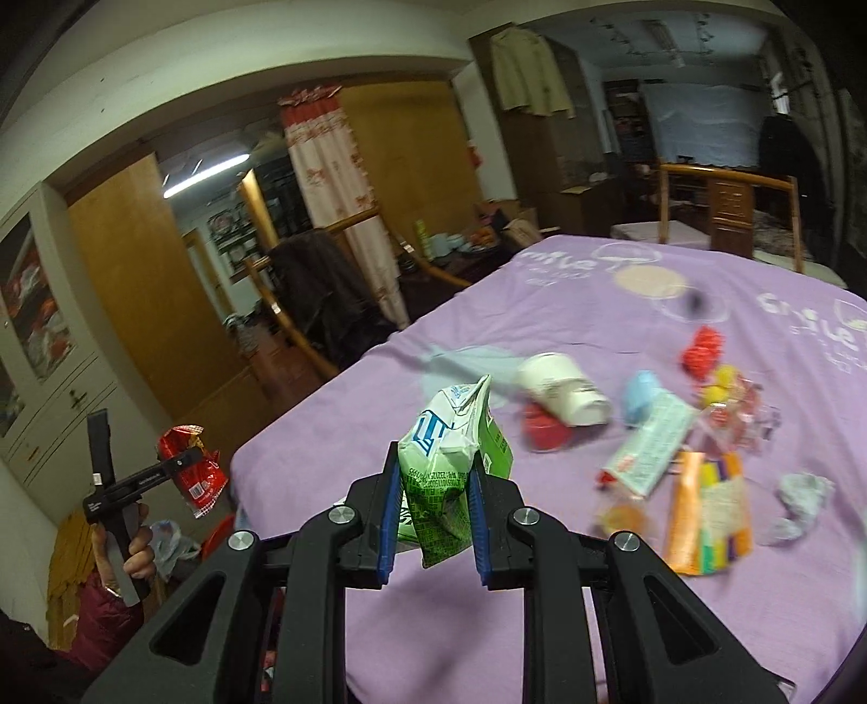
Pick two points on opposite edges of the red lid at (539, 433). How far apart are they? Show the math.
Actual span ≈ 3.9 cm
Edges: (530, 446), (553, 415)
Apparent span = √((553 − 530)² + (446 − 415)²) = 39 px
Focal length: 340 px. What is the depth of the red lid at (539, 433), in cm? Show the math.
Distance = focal length × actual span ÷ apparent span = 340 × 3.9 ÷ 39 = 34.0 cm
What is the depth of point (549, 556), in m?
0.06
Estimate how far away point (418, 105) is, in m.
1.82
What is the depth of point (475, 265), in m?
1.92
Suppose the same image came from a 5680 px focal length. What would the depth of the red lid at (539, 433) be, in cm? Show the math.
Distance = focal length × actual span ÷ apparent span = 5680 × 3.9 ÷ 39 = 568.0 cm
